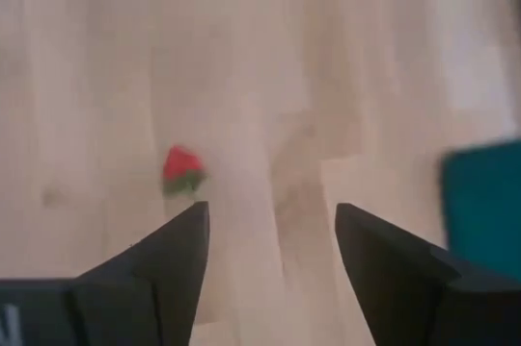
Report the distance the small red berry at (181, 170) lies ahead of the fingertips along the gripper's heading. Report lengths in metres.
0.157 m
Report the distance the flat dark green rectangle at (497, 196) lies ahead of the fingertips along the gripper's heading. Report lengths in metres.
0.175 m
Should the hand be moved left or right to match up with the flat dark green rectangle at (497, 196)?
Right
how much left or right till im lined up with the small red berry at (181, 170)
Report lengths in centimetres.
6.1 cm to the left
